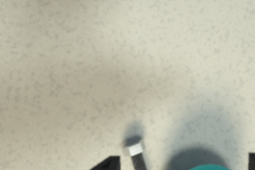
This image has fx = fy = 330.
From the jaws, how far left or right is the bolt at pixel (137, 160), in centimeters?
Approximately 3 centimeters to the left.
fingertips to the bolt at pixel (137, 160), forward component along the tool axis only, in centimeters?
Around 11 centimeters to go.
